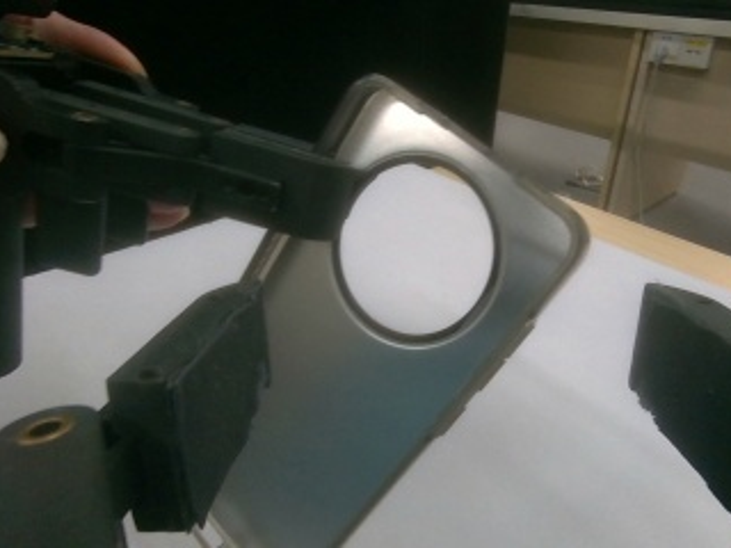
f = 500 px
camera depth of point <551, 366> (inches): 11.9
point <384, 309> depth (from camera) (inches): 14.2
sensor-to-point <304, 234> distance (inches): 5.6
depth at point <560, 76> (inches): 66.3
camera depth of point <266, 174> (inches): 5.5
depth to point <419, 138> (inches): 5.5
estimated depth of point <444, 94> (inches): 55.8
